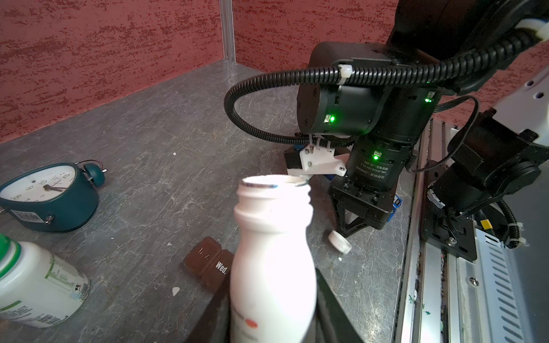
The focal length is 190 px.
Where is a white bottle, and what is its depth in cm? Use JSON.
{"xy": [273, 276], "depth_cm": 6.3}
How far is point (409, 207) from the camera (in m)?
0.341
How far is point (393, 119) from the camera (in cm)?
17.8
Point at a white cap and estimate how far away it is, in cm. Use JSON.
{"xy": [338, 241], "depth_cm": 27.5}
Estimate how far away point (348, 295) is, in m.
0.242
